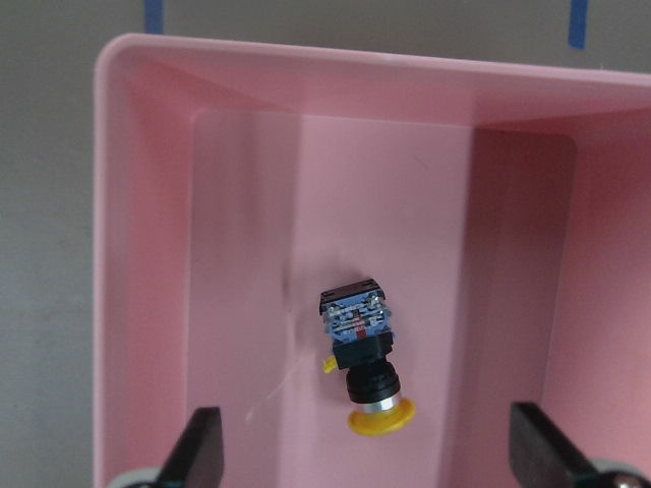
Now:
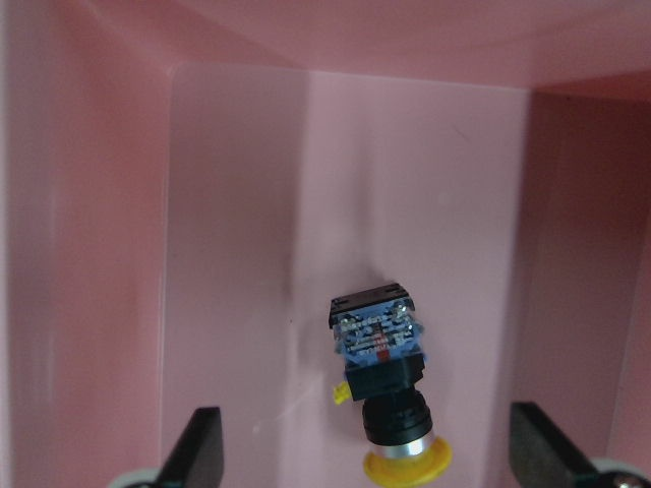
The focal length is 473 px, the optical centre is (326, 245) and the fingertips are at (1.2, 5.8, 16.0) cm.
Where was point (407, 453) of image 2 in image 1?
[380, 409]
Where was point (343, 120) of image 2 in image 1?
[328, 152]
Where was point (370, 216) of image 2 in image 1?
[350, 226]
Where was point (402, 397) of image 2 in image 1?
[376, 365]
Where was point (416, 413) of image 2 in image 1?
[387, 378]
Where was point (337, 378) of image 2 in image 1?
[326, 353]
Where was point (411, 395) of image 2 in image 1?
[383, 364]
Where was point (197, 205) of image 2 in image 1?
[215, 221]
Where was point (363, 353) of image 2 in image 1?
[346, 332]
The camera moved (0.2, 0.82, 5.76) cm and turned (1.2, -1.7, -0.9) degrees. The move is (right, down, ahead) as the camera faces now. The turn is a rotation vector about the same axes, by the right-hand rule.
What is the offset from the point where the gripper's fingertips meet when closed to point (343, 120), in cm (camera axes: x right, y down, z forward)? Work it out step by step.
Same point in image 1: (328, 152)
Lens distortion: small
Corrected for the turn = (328, 152) rotated by (-1.2, 1.7, 0.9) degrees = (343, 162)
Disparity in y = 162 - 120 = 42 px
Pixels from centre = 162 - 245 = -83 px
Depth = (focal length · move down - pixels from centre · move ahead) / disparity = (473 · 0.82 - (-83) · 5.76) / 42 = (387.86 - (-478.08)) / 42 = 865.94 / 42 = 20.6 cm
Right of the camera = (x - centre x) · depth / focal length = (343 - 326) · 20.6 / 473 = 0.7 cm
Down from the camera = (y - centre y) · depth / focal length = (120 - 245) · 20.6 / 473 = -5.4 cm
From the fingertips = (right, down, depth) - fingertips = (0.7, -5.4, 20.6) - (1.2, 5.8, 16.0) = (-0.5, -11.2, 4.6) cm
Is that point where the fingertips would close? no
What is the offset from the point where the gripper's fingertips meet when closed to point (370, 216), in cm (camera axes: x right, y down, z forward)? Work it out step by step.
Same point in image 1: (350, 226)
Lens distortion: small
Corrected for the turn = (350, 226) rotated by (-1.2, 1.7, 0.9) degrees = (364, 236)
Disparity in y = 236 - 216 = 20 px
Pixels from centre = 236 - 245 = -9 px
Depth = (focal length · move down - pixels from centre · move ahead) / disparity = (473 · 0.82 - (-9) · 5.76) / 20 = (387.86 - (-51.84)) / 20 = 439.7 / 20 = 22.0 cm
Right of the camera = (x - centre x) · depth / focal length = (370 - 326) · 22.0 / 473 = 2.0 cm
Down from the camera = (y - centre y) · depth / focal length = (216 - 245) · 22.0 / 473 = -1.3 cm
From the fingertips = (right, down, depth) - fingertips = (2.0, -1.3, 22.0) - (1.2, 5.8, 16.0) = (0.8, -7.1, 6.0) cm
Is that point where the fingertips would close? no
